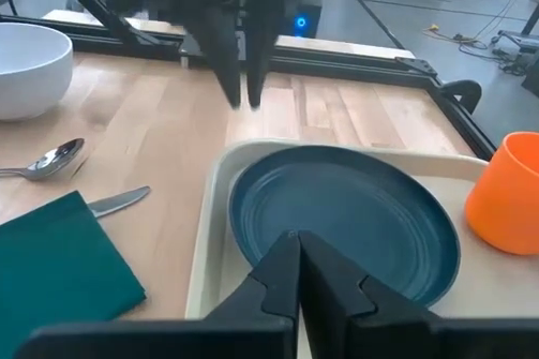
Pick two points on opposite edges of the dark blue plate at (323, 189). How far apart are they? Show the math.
True size ≈ 19.4 cm
Edges: (233, 192), (457, 243)
Size in the image = √((457 − 233)² + (243 − 192)²) = 230 px
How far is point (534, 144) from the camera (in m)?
0.329
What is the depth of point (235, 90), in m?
0.280
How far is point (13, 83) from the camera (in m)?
0.339
